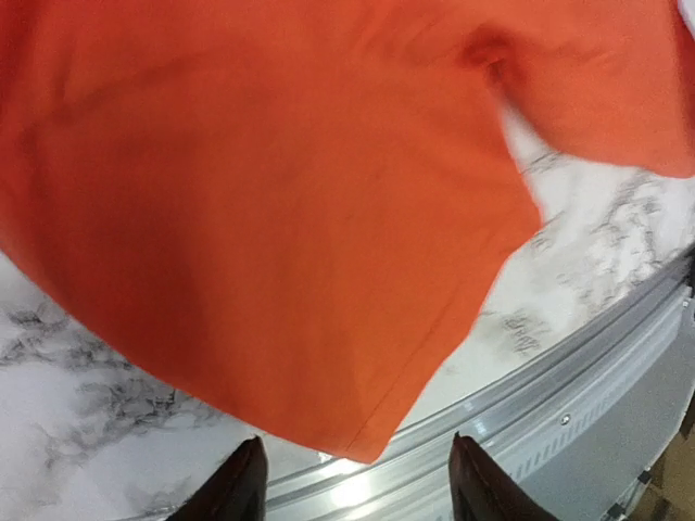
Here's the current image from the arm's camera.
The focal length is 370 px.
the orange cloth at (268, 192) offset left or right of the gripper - 0.030 m to the left.
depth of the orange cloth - 0.118 m.
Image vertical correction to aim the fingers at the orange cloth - Up.
